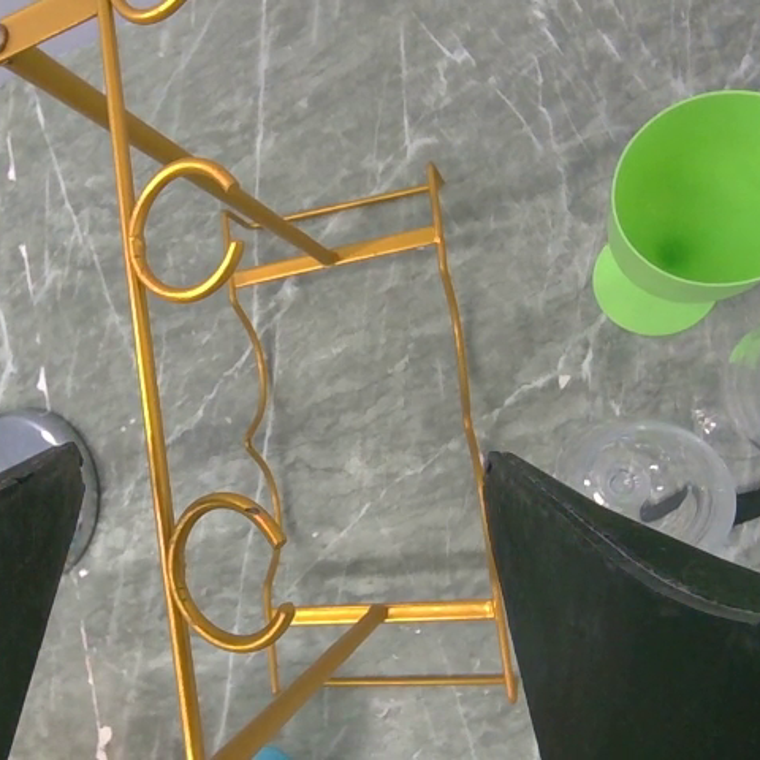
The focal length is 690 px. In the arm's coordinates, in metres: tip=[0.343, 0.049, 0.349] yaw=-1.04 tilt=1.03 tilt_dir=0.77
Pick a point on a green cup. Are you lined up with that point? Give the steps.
Green cup: at (729, 174)
Going straight down, the gripper lands at: (478, 457)
Offset right in the image ≈ 0.134 m
Offset up in the image ≈ 0.134 m
Image right, in the arm's axes = (cos(yaw), sin(yaw)) = (cos(-1.04), sin(-1.04)) = (0.506, -0.862)
Image up, in the arm's axes = (-sin(yaw), cos(yaw)) = (0.862, 0.506)
Move = offset right × image right + offset up × image up = 0.134 × (0.506, -0.862) + 0.134 × (0.862, 0.506) = (0.183, -0.048) m
Target = tip + move = (0.343, 0.049) + (0.183, -0.048) = (0.526, 0.001) m
Distance to move = √(0.183² + (-0.048)²) = 0.189 m
Lined up (within 0.02 m)? 0.189 ≥ 0.02, so no
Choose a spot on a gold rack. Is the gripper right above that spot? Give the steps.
Gold rack: at (0, 46)
Going straight down, the gripper lands at: (478, 457)
Offset right in the image ≈ -0.087 m
Offset up in the image ≈ 0.116 m
Image right, in the arm's axes = (cos(yaw), sin(yaw)) = (cos(-1.04), sin(-1.04)) = (0.506, -0.862)
Image up, in the arm's axes = (-sin(yaw), cos(yaw)) = (0.862, 0.506)
Move = offset right × image right + offset up × image up = -0.087 × (0.506, -0.862) + 0.116 × (0.862, 0.506) = (0.056, 0.134) m
Target = tip + move = (0.343, 0.049) + (0.056, 0.134) = (0.399, 0.183) m
Distance to move = √(0.056² + 0.134²) = 0.145 m
Lined up (within 0.02 m)? 0.145 ≥ 0.02, so no
